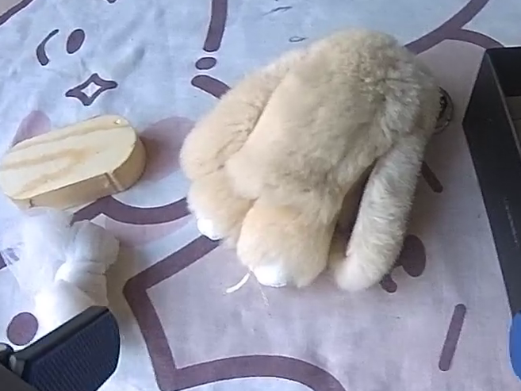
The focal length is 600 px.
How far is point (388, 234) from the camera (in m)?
0.29
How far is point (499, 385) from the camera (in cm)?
28.5
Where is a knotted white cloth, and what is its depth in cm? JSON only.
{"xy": [74, 266], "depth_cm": 29.1}
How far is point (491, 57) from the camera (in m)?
0.31
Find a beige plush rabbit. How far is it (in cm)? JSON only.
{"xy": [308, 151], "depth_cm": 28.5}
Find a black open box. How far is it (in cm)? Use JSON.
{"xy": [498, 182], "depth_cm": 31.1}
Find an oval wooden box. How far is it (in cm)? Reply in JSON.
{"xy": [74, 160], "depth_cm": 33.6}
